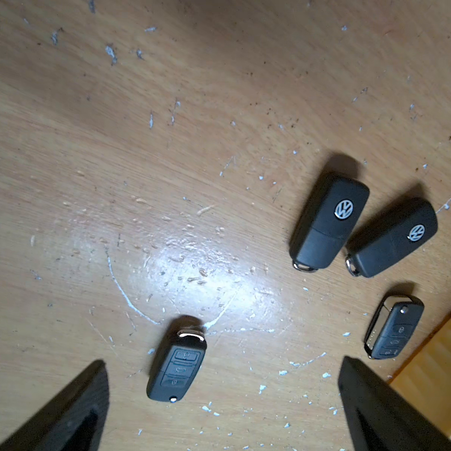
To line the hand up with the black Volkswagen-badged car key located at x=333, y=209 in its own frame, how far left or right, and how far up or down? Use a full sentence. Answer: In gripper coordinates, pointing the fingers straight at the black Volkswagen-badged car key located at x=333, y=209 calls for a shift of 7.3 cm right and 2.5 cm up.
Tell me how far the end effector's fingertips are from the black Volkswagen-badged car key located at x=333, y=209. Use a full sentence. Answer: The black Volkswagen-badged car key located at x=333, y=209 lies roughly 11.7 cm from the fingertips.
